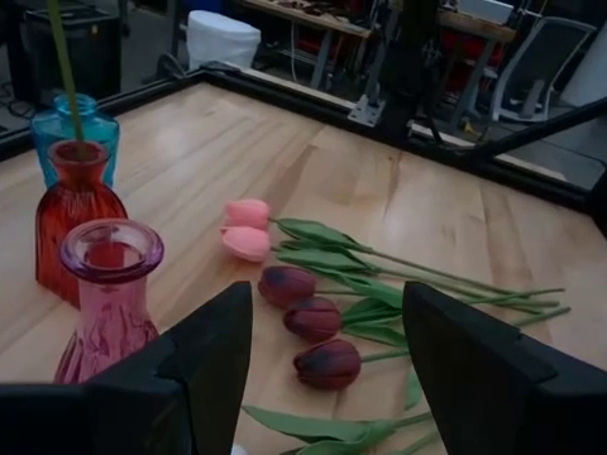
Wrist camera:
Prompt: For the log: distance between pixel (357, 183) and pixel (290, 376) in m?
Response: 0.343 m

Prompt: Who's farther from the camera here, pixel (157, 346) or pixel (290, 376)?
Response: pixel (290, 376)

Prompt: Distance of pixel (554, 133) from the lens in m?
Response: 0.666 m

